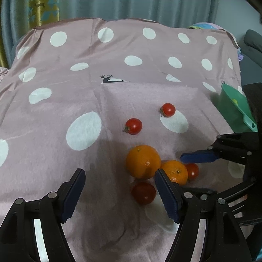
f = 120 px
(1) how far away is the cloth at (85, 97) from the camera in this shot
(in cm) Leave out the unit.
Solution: 24.8
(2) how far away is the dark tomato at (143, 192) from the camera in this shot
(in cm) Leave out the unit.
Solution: 13.5
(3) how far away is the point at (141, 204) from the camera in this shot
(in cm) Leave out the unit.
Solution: 13.4
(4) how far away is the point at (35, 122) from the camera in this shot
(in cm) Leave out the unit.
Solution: 19.7
